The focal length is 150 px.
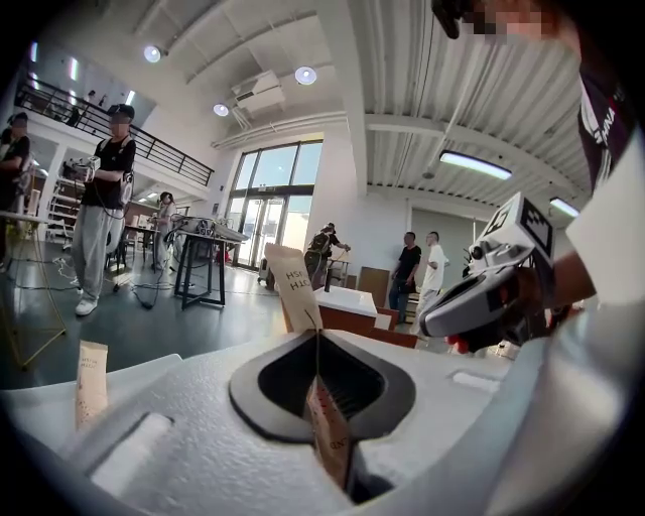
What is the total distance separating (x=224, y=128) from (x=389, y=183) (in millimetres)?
6843

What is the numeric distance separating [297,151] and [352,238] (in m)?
3.377

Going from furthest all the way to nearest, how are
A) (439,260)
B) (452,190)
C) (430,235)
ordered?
(452,190)
(430,235)
(439,260)

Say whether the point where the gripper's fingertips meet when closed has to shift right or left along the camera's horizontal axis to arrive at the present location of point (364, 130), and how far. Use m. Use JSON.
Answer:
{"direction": "right", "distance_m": 0.547}

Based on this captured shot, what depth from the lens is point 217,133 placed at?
14.754 feet

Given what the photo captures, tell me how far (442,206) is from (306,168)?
3.725 metres

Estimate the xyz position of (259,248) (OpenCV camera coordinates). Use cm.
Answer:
(-176.2, -19.5, 436.4)

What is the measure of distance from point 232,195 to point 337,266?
15.090 ft

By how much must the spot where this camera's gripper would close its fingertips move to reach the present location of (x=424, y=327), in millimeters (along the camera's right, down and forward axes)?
(90, 13, 6)

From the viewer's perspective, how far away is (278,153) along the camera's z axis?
4.541 metres

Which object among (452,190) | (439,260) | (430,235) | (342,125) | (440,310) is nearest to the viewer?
(440,310)

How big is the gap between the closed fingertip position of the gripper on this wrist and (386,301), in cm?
336.8

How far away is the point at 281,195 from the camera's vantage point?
14.042 ft

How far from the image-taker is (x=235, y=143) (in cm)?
456.5

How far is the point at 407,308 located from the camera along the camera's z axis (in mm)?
2751

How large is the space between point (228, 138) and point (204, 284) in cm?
551.9

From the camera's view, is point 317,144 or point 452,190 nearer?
point 452,190

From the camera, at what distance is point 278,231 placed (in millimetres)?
4225

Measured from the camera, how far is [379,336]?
73.9 centimetres

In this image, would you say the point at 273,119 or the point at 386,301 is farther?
the point at 273,119

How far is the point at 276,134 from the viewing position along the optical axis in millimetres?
4209

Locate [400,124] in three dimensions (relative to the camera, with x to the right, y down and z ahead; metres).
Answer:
(0.958, -1.529, 1.327)

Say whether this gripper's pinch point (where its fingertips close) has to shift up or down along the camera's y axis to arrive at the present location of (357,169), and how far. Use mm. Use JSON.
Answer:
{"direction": "up", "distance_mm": 1530}

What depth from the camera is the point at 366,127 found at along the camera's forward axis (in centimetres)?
149.4

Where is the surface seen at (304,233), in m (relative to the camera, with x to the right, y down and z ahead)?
(-0.367, -0.576, 3.999)

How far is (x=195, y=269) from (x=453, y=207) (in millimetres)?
5944

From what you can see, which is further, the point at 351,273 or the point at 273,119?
the point at 273,119
